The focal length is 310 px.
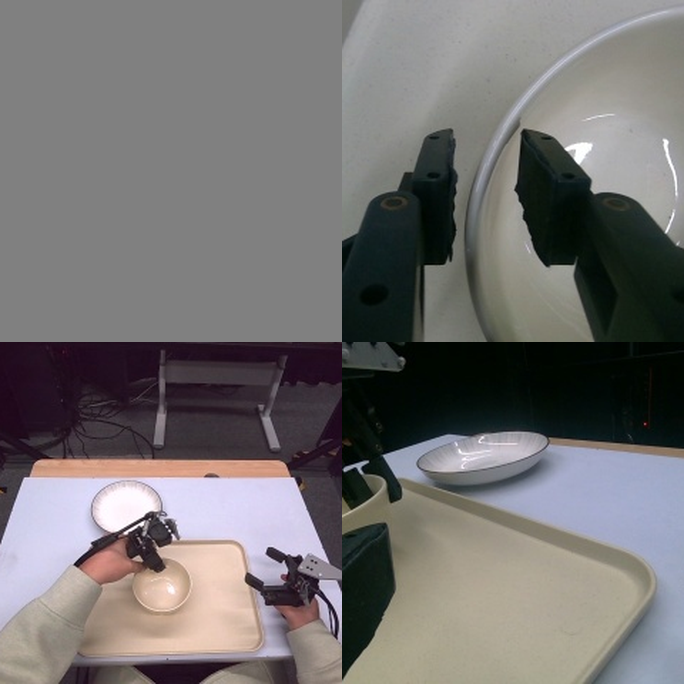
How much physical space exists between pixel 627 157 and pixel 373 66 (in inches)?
4.76

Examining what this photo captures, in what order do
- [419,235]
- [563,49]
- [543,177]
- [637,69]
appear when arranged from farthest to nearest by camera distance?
[563,49]
[637,69]
[543,177]
[419,235]

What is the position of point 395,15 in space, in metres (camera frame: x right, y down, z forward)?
(-0.051, -0.069, 0.129)

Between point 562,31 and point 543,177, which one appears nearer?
point 543,177

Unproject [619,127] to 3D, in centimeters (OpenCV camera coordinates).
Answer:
(4.6, -1.9, 14.5)

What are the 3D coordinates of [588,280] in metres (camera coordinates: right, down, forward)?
(0.018, 0.027, 0.079)

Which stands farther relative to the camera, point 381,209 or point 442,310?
point 442,310

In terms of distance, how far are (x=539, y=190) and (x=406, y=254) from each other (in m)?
0.04

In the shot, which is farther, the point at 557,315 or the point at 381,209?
the point at 557,315

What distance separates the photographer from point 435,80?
0.14 metres

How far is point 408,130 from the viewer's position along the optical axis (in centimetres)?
13.5

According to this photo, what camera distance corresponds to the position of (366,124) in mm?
131

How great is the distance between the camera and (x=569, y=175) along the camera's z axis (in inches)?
3.24

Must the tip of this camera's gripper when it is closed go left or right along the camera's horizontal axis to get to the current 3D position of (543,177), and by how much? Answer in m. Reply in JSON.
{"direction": "right", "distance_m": 0.020}

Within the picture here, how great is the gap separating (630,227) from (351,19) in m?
0.13

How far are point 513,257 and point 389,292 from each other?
9.8 centimetres

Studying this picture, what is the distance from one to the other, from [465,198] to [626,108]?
0.08 m

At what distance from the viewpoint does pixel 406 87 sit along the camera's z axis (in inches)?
5.24

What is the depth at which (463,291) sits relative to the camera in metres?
0.15

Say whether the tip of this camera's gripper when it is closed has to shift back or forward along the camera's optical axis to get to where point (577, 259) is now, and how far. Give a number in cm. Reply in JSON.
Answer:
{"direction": "back", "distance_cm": 2.2}

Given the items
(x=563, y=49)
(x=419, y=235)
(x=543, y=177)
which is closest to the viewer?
(x=419, y=235)

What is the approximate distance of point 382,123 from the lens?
0.13 metres

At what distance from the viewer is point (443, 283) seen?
0.479 ft

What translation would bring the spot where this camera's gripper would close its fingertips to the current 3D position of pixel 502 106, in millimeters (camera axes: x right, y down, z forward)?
(6, -25, 35)

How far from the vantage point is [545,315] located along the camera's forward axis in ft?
0.46

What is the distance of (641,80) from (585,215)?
7.3 cm

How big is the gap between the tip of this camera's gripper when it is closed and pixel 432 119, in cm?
4.3
